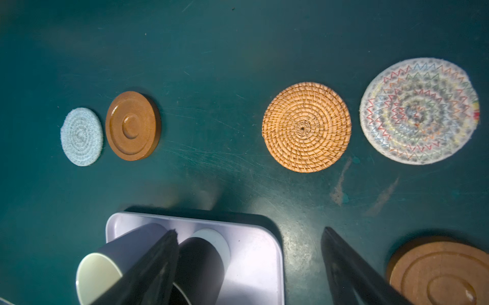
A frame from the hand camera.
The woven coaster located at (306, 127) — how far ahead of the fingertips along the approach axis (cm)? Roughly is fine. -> 14 centimeters
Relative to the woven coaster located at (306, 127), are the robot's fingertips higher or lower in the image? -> lower
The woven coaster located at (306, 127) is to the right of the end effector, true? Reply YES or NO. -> YES
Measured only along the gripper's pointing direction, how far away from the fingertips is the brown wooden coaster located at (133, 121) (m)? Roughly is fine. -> 0.22 meters
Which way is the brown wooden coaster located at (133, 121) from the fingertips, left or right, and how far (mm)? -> 188 millimeters to the left
